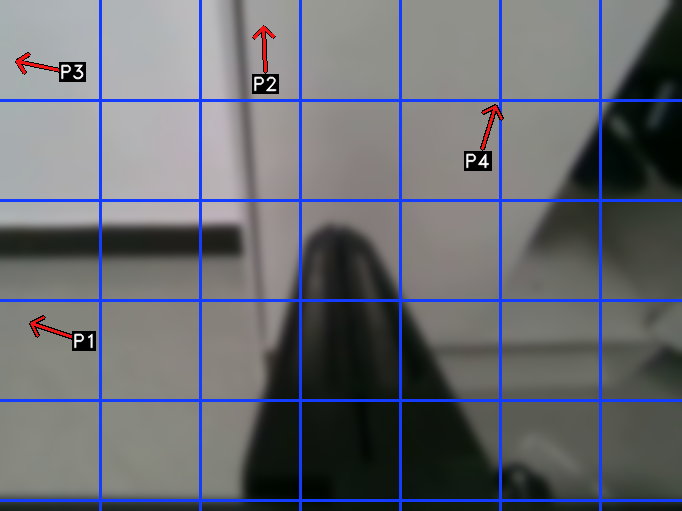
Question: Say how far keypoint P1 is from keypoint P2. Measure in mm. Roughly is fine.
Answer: 518

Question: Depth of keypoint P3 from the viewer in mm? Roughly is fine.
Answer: 419

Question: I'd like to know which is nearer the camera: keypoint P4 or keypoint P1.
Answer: keypoint P4

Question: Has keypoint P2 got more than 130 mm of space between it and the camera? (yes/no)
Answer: Yes.

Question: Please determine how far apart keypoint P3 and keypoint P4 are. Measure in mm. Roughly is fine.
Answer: 440

